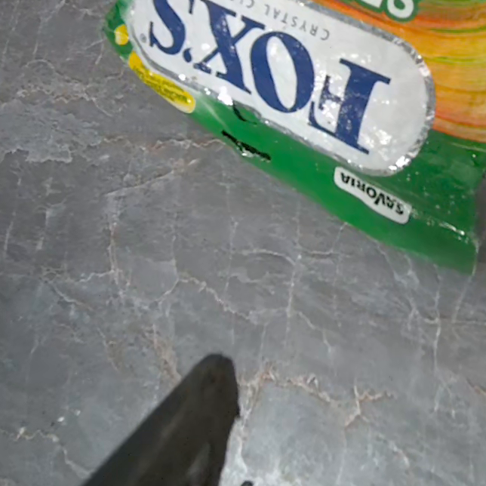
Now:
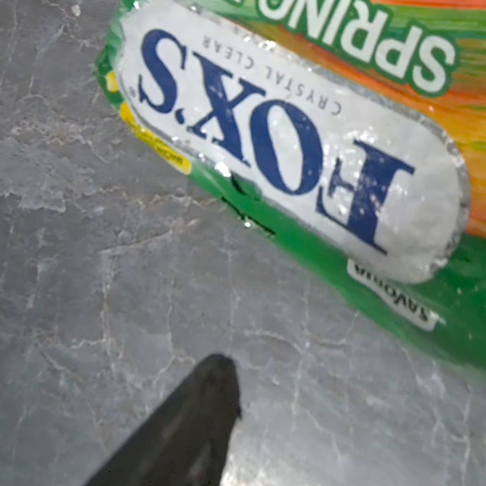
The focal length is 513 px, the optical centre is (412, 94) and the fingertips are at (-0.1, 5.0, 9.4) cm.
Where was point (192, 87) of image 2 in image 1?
[199, 28]
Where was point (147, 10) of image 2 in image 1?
out of view
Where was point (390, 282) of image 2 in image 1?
[371, 182]
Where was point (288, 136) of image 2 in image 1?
[284, 62]
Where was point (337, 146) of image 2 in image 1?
[326, 66]
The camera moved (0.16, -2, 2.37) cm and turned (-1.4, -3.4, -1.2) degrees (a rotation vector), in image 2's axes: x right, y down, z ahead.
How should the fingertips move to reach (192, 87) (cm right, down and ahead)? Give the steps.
In image 1: (199, 28)
Lens distortion: small
Without the rotation = (199, 28) rotated by (1.4, 3.4, 1.2) degrees = (235, 13)
Parallax in y = 13 − 87 = -74 px
Pixels from centre = 13 − 94 = -81 px
Depth = (focal length × move down − pixels from centre × move ahead) ÷ parallax = (513 × (-2) − (-81) × 2.37) ÷ (-74) = (-1026 − (-191.97)) ÷ (-74) = -834.03 ÷ (-74) = 11.3 cm
Right of the camera = (x − centre x) × depth ÷ focal length = (192 − 412) × 11.3 ÷ 513 = -4.8 cm
Down from the camera = (y − centre y) × depth ÷ focal length = (87 − 94) × 11.3 ÷ 513 = -0.2 cm
From the fingertips = (right, down, depth) − fingertips = (-4.8, -0.2, 11.3) − (-0.1, 5.0, 9.4) = (-4.7, -5.2, 1.9) cm
Between the fingers? no
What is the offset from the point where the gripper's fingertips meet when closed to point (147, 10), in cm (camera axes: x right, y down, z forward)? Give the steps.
In image 1: out of view, so can't triangulate
Depth ≈ 12.4 cm
Right of the camera = (x − centre x) × depth ÷ focal length = (147 − 412) × 12.4 ÷ 513 = -6.4 cm
Down from the camera = (y − centre y) × depth ÷ focal length = (10 − 94) × 12.4 ÷ 513 = -2.0 cm
From the fingertips = (right, down, depth) − fingertips = (-6.4, -2.0, 12.4) − (-0.1, 5.0, 9.4) = (-6.3, -7.0, 3.0) cm
Between the fingers? no
